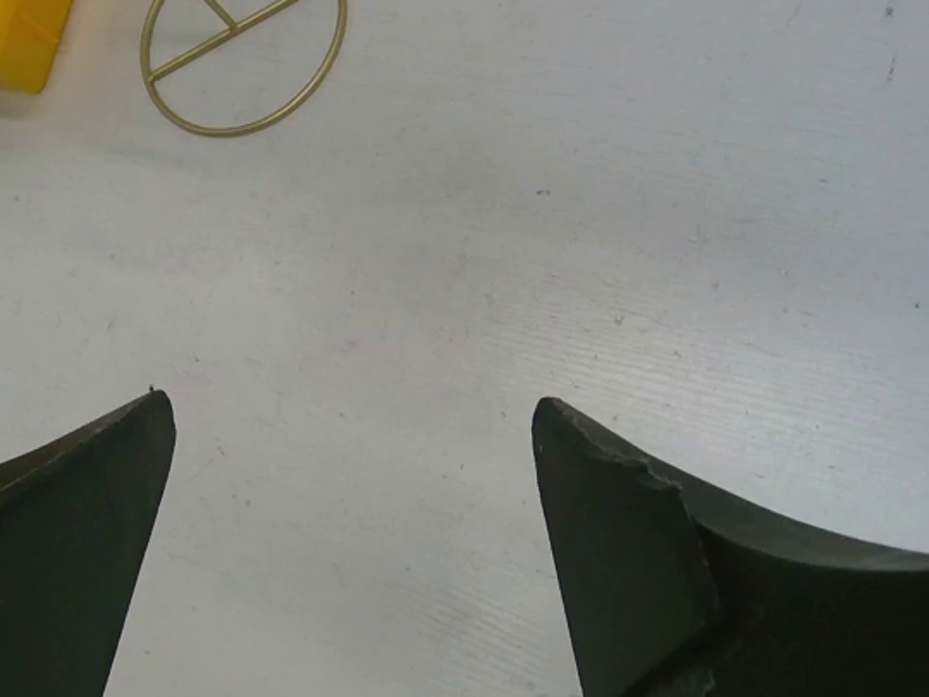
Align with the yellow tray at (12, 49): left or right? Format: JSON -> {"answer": "left"}
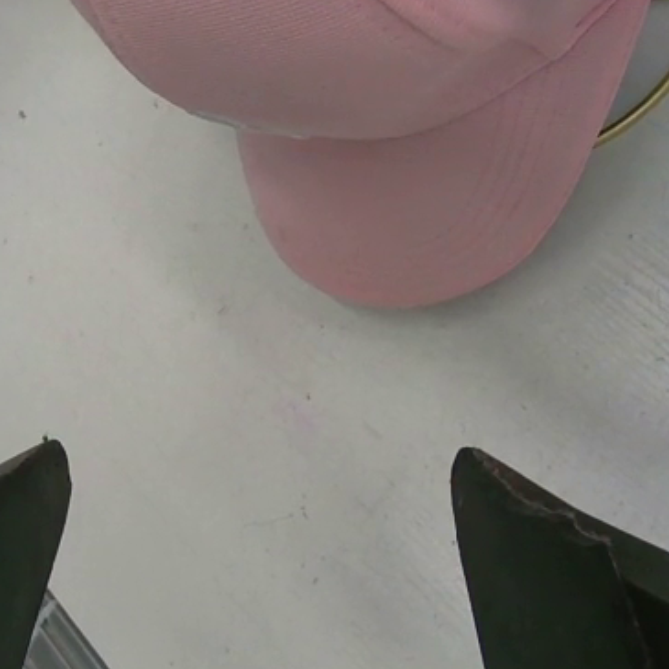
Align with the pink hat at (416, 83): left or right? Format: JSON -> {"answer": "right"}
